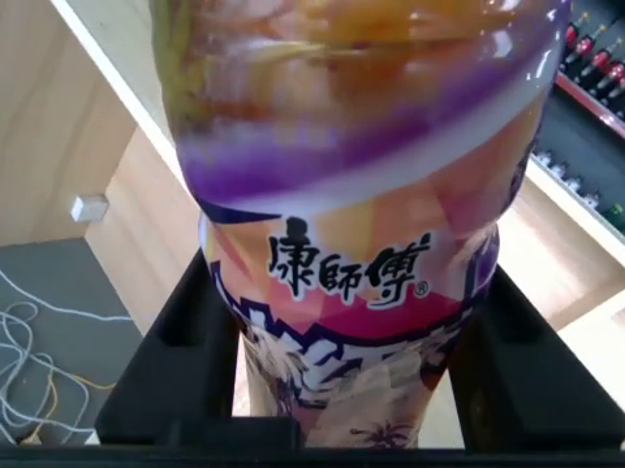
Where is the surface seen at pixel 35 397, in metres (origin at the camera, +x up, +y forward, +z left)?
(-0.417, 1.074, 0.705)

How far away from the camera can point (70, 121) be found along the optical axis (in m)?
1.110

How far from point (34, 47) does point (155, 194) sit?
455 mm

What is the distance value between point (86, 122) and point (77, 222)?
405mm

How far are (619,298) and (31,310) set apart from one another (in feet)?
4.535

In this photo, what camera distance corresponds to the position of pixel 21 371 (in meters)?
1.095

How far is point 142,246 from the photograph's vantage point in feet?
4.234

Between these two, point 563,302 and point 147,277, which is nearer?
point 563,302

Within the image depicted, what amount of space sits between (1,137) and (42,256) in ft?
1.494

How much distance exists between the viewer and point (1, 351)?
1.104 m

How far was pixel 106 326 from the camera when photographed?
1296 millimetres

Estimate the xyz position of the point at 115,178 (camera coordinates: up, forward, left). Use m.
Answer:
(0.174, 1.339, 0.622)

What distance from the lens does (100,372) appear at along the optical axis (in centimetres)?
119.6

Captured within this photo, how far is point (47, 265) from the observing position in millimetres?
1333

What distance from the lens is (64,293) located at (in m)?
1.300

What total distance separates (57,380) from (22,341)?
0.487 ft

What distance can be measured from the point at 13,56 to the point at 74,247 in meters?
0.691

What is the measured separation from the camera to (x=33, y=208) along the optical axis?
1.242 m

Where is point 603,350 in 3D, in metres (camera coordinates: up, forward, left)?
(-0.177, 0.651, -0.442)
